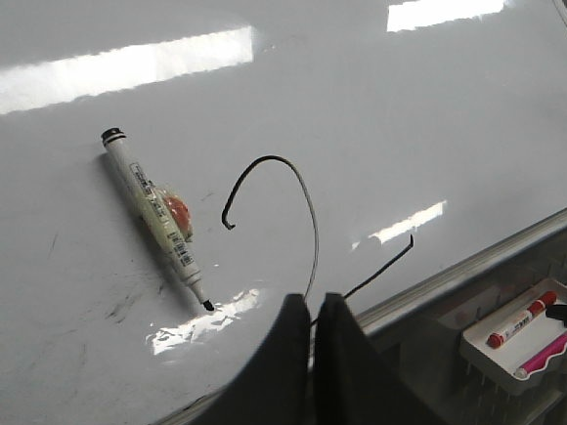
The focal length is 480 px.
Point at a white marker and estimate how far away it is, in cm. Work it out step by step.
Location: (149, 198)
Edges: (111, 128), (207, 309)
Size in pixels = sqrt((207 - 111)^2 + (309 - 128)^2) = 205 px
Actual size: about 13.6 cm
Distance = focal length * actual size / size in pixels = 480 * 13.6 / 205 = 31.8 cm
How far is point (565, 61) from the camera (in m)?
0.639
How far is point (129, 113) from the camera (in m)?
0.344
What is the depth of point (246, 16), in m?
0.414
